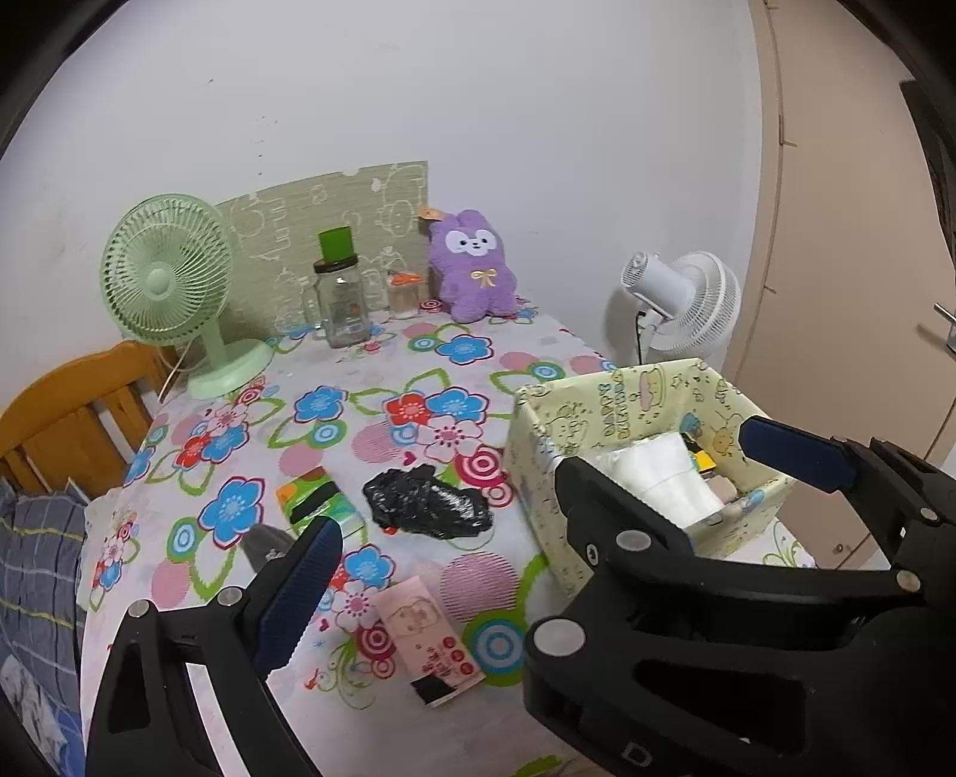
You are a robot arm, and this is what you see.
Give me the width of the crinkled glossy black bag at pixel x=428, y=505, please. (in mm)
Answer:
about 55 millimetres
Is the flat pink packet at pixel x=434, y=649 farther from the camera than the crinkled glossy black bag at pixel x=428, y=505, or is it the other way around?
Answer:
the crinkled glossy black bag
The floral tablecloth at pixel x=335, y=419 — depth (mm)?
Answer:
about 409 millimetres
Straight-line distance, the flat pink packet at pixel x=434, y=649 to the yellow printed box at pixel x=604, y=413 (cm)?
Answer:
about 22.4 centimetres
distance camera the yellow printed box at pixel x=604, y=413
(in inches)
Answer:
about 11.7 inches
